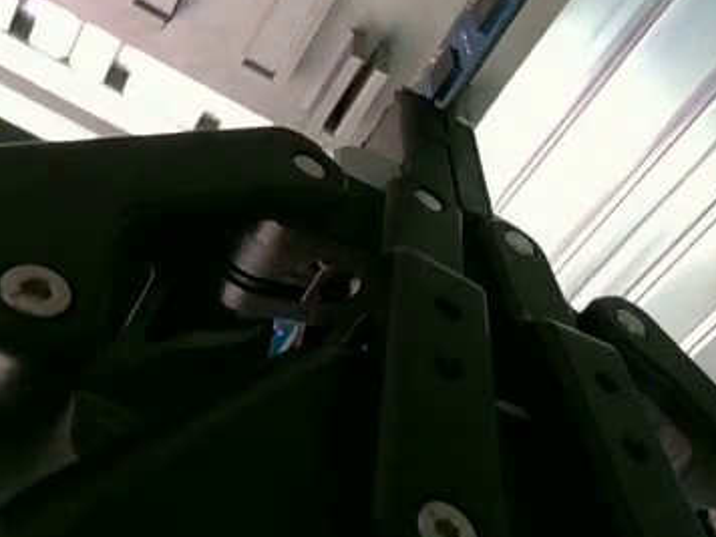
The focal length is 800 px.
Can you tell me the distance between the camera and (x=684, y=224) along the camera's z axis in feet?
1.094

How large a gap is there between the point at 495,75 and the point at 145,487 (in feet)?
0.835

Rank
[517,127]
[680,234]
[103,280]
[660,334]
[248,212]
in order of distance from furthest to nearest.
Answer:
1. [680,234]
2. [517,127]
3. [660,334]
4. [248,212]
5. [103,280]

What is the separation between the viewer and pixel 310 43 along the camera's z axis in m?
0.289

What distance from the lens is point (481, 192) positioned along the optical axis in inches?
5.76

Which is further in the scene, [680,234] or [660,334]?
[680,234]

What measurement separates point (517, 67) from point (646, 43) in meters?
0.049

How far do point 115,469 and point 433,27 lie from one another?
0.246 meters

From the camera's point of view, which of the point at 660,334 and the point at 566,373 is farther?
the point at 660,334

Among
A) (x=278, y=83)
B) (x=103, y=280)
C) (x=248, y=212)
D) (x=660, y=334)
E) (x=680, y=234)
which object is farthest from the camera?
(x=680, y=234)

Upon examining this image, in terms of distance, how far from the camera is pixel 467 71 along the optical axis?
0.160 m

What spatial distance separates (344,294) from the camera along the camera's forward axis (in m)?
0.116

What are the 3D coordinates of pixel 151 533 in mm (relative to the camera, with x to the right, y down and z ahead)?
(-16, 21, 64)

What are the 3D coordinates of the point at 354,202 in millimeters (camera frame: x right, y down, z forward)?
(0, -10, 123)

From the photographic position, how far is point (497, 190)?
0.329 m

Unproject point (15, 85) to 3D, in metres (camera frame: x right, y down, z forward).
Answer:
(-0.139, -0.074, 0.318)

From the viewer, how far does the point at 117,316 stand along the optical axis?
3.14 inches

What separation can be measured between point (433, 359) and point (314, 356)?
1.3 cm

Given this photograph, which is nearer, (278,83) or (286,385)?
(286,385)

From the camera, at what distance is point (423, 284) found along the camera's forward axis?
9.9cm

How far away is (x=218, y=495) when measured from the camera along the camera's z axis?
70 mm
